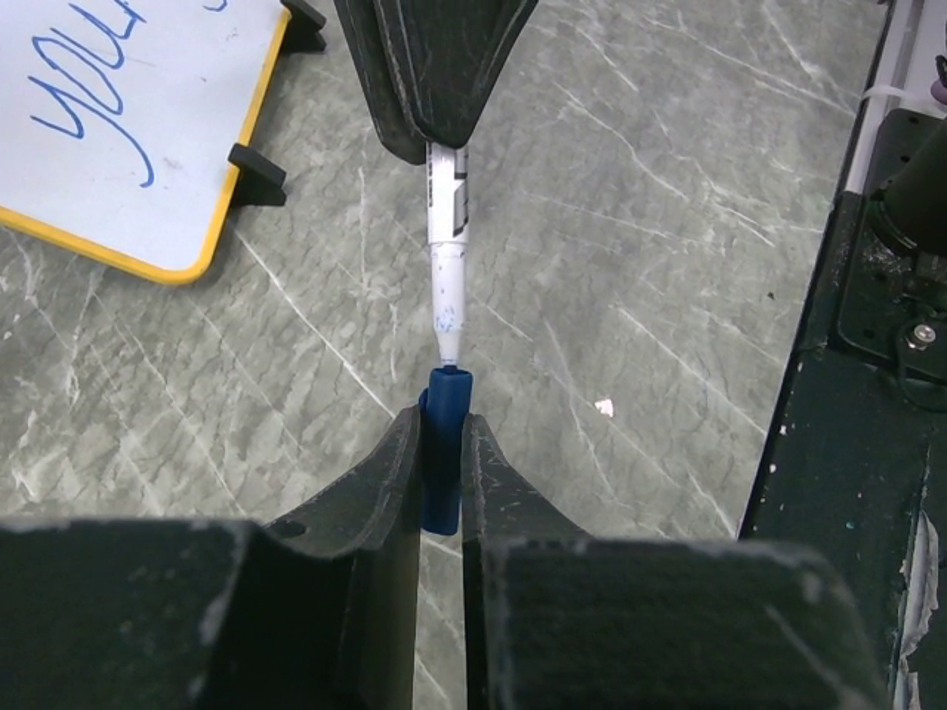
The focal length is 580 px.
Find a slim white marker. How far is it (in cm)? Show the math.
Pixel: (449, 225)
Endpoints: (448, 148), (448, 364)
Apparent size = 364 - 148 = 216 px
Real size ~ 5.0 cm
Distance = focal length * real size / apparent size = 580 * 5.0 / 216 = 13.4 cm
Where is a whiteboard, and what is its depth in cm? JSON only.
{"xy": [129, 96], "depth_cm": 29.8}
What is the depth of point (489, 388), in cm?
28.0
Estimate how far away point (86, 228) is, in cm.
26.1
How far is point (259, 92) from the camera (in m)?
0.355
